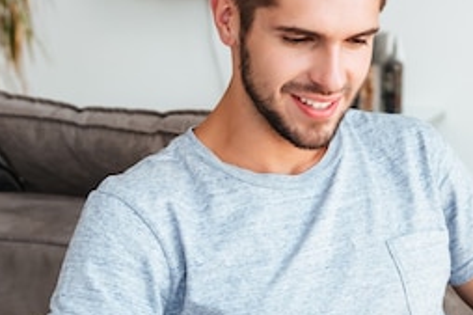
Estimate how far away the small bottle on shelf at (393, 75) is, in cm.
469.9
